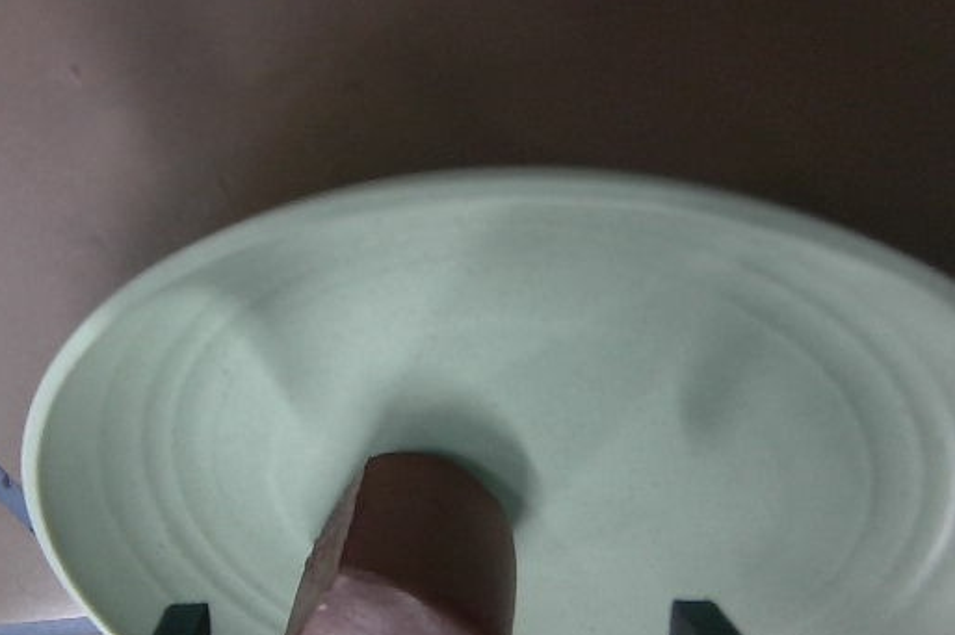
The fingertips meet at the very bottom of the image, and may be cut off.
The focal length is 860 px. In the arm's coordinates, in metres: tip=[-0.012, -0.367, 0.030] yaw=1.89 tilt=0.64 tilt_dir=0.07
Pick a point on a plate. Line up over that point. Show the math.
Plate: at (695, 385)
Spot straight below the gripper: (435, 632)
Offset right in the picture ≈ 0.042 m
Offset up in the picture ≈ 0.040 m
Picture right, in the arm's axes = (cos(yaw), sin(yaw)) = (cos(1.89), sin(1.89)) = (-0.314, 0.949)
Picture up, in the arm's axes = (-sin(yaw), cos(yaw)) = (-0.949, -0.314)
Move = offset right × picture right + offset up × picture up = 0.042 × (-0.314, 0.949) + 0.040 × (-0.949, -0.314) = (-0.051, 0.027) m
Target = tip + move = (-0.012, -0.367) + (-0.051, 0.027) = (-0.063, -0.340) m
Length of the move = √((-0.051)² + 0.027²) = 0.058 m
Lined up before moving (within 0.02 m)? 0.058 ≥ 0.02, so no
